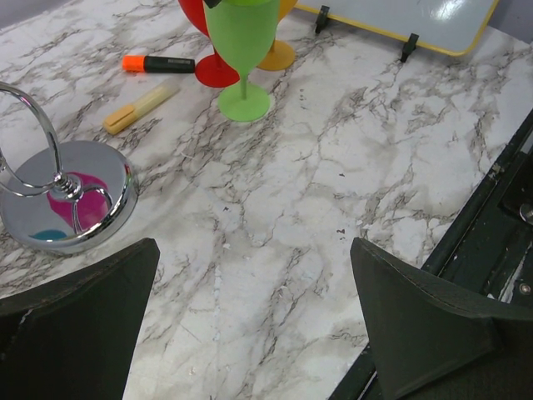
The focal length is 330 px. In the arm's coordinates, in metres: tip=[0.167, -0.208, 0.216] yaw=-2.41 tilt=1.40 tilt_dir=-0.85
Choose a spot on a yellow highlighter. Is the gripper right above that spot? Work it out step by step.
Yellow highlighter: pixel (130, 112)
Going straight down, the gripper lands at: (254, 326)
Error right in the image ≈ -0.173 m
Error up in the image ≈ 0.267 m
Image right, in the arm's axes = (cos(yaw), sin(yaw)) = (cos(-2.41), sin(-2.41)) = (-0.744, -0.668)
Image up, in the arm's axes = (-sin(yaw), cos(yaw)) = (0.668, -0.744)
Move = error right × image right + error up × image up = -0.173 × (-0.744, -0.668) + 0.267 × (0.668, -0.744) = (0.307, -0.083) m
Goal = tip + move = (0.167, -0.208) + (0.307, -0.083) = (0.474, -0.291) m
Distance to move = √(0.307² + (-0.083)²) = 0.318 m
Lined up (within 0.02 m)? 0.318 ≥ 0.02, so no
